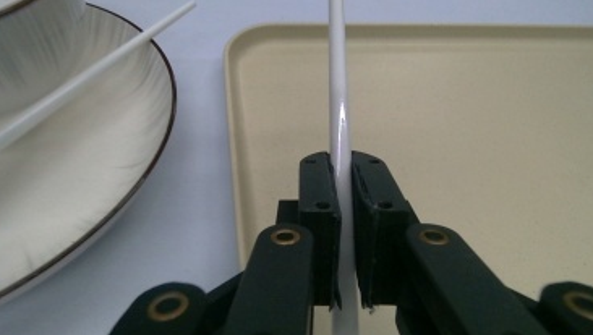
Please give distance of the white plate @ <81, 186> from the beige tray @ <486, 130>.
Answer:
21.0 centimeters
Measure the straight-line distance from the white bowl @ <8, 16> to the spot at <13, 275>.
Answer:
8.5 centimeters
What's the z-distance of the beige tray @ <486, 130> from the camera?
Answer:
20.2 centimeters
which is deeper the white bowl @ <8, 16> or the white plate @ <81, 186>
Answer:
the white plate
